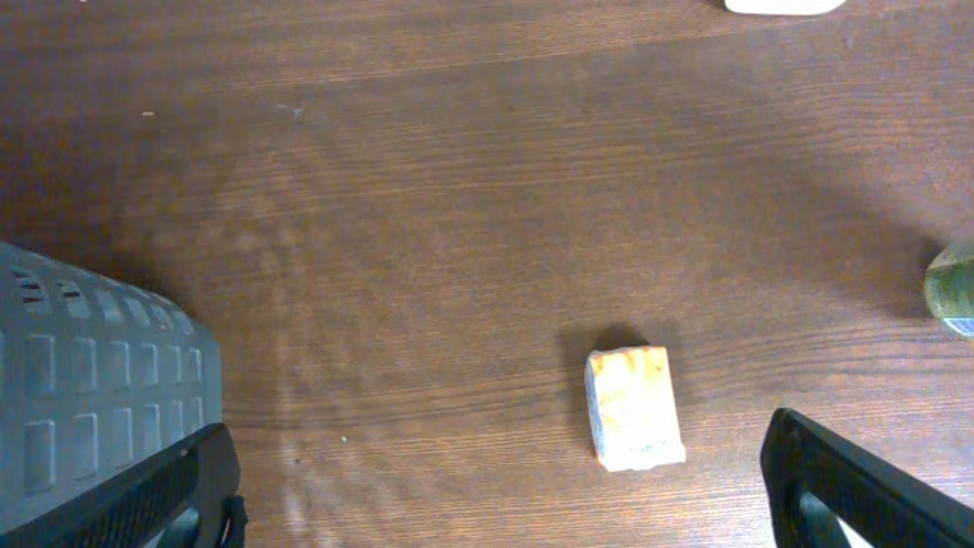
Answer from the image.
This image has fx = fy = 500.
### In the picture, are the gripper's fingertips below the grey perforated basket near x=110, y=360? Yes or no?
yes

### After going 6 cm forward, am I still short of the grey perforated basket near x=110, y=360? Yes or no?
yes

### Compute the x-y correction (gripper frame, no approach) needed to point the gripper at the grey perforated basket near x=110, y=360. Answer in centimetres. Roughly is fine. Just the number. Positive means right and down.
[-19, 7]

